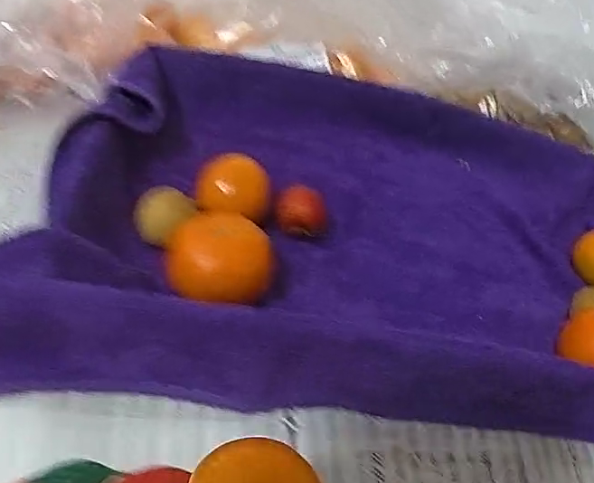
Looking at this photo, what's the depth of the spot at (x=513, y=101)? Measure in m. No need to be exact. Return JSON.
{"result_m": 0.37}
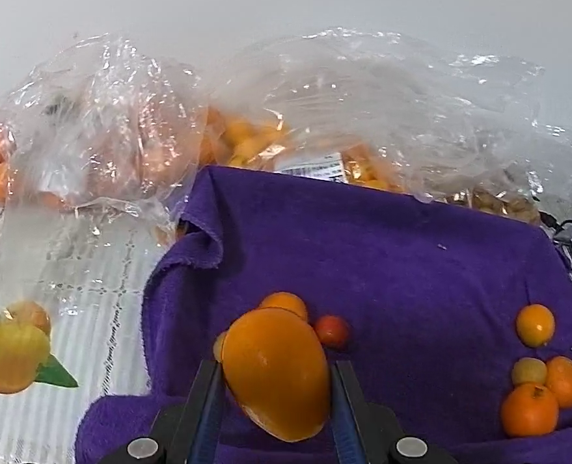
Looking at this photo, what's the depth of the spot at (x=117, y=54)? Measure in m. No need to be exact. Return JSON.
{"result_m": 0.26}
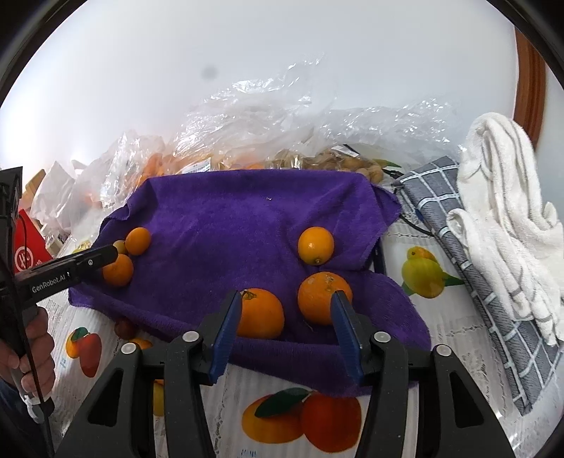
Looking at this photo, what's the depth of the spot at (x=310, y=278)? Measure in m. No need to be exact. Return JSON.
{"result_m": 0.16}
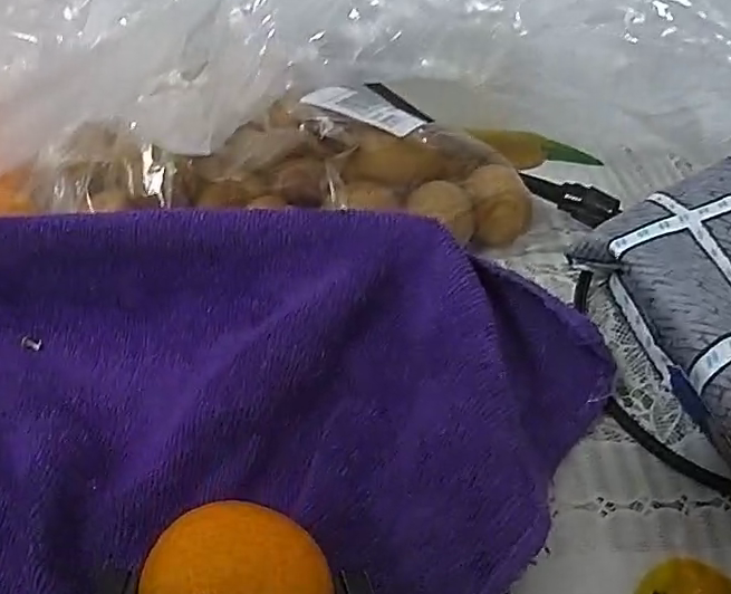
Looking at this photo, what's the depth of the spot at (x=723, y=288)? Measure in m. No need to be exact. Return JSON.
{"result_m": 0.17}
